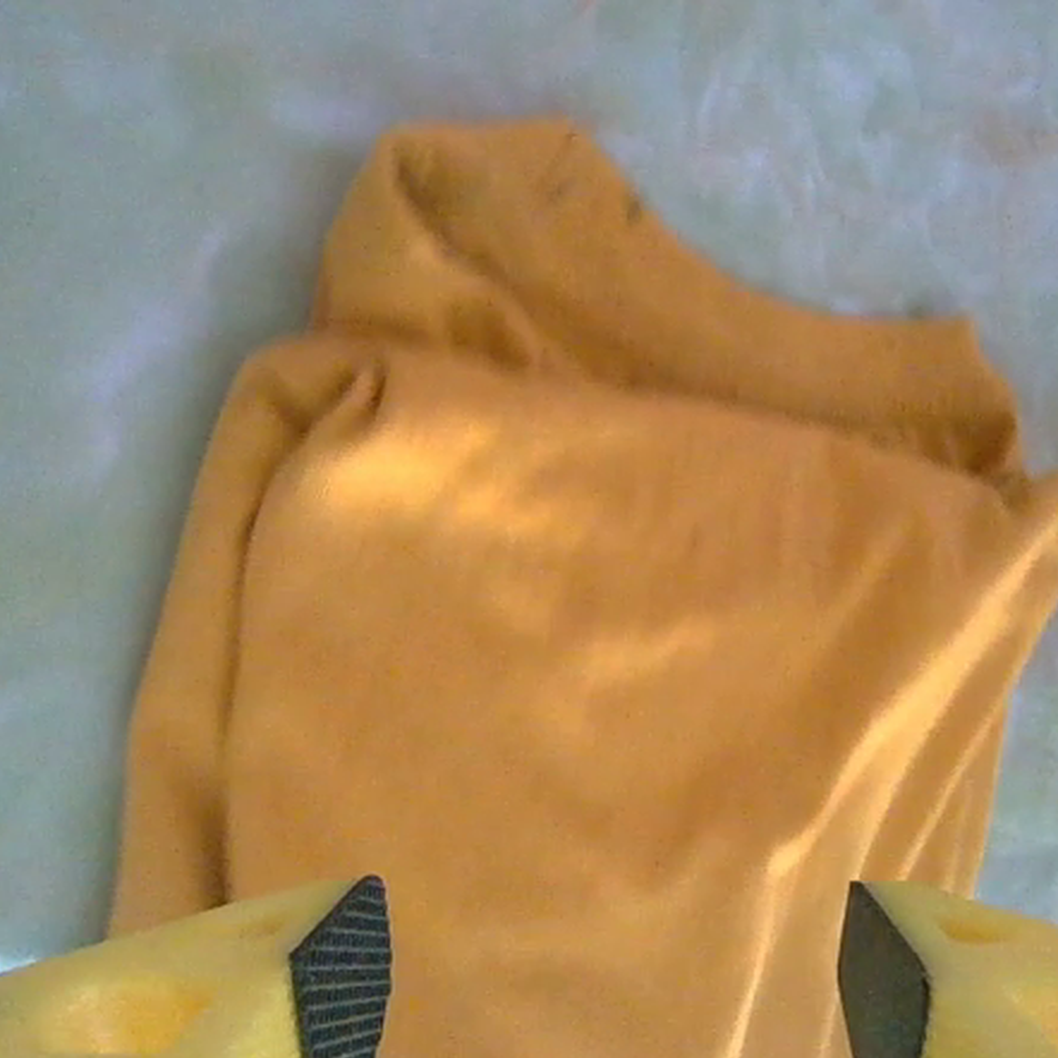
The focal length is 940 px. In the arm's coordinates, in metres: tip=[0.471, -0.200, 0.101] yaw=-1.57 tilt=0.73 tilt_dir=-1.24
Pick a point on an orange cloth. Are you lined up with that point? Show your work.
Orange cloth: at (613, 592)
Spot straight below the gripper: (329, 663)
Offset right in the image ≈ 0.050 m
Offset up in the image ≈ 0.005 m
Image right, in the arm's axes = (cos(yaw), sin(yaw)) = (cos(-1.57), sin(-1.57)) = (0.001, -1.000)
Image up, in the arm's axes = (-sin(yaw), cos(yaw)) = (1.000, 0.001)
Move = offset right · image right + offset up · image up = 0.050 · (0.001, -1.000) + 0.005 · (1.000, 0.001) = (0.005, -0.050) m
New position = tip + move = (0.471, -0.200) + (0.005, -0.050) = (0.476, -0.250) m
Distance to move = √(0.005² + (-0.050)²) = 0.050 m
Lined up (within 0.02 m)? 0.050 ≥ 0.02, so no
